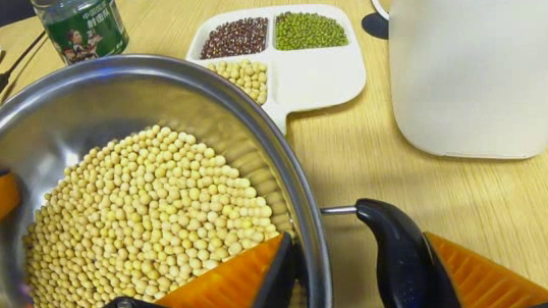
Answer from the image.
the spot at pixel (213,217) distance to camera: 17.1 centimeters
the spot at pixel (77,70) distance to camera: 18.1 centimeters
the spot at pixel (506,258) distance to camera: 14.3 centimeters
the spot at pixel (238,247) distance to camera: 15.8 centimeters
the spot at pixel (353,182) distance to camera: 18.8 centimeters
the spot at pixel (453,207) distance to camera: 16.8 centimeters
